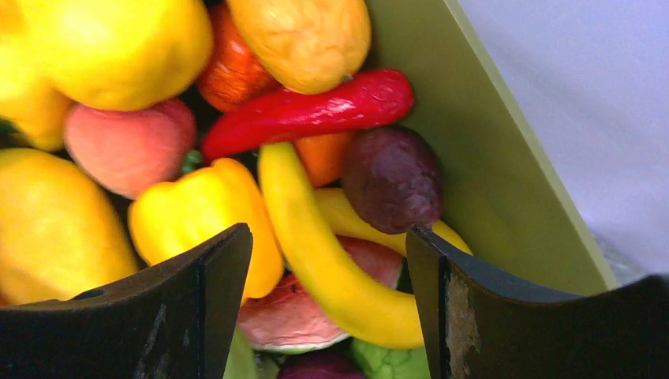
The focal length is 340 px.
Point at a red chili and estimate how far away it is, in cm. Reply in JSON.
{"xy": [315, 110], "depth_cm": 17.7}
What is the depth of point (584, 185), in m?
0.340
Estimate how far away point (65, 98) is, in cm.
17.1
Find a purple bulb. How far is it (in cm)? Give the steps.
Position in the image: (390, 177)
Opposite edges: (343, 191), (439, 168)
Size in the image = √((439 − 343)² + (191 − 168)²) = 99 px
True size ≈ 5.6 cm
Distance from the camera = focal length × true size / size in the image = 340 × 5.6 / 99 = 19.2 cm
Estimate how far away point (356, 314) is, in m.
0.195
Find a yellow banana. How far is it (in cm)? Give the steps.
Position in the image: (315, 253)
Opposite edges: (259, 169), (404, 348)
Size in the image = √((404 − 259)² + (348 − 169)²) = 230 px
True size ≈ 13.3 cm
Distance from the camera = focal length × true size / size in the image = 340 × 13.3 / 230 = 19.7 cm
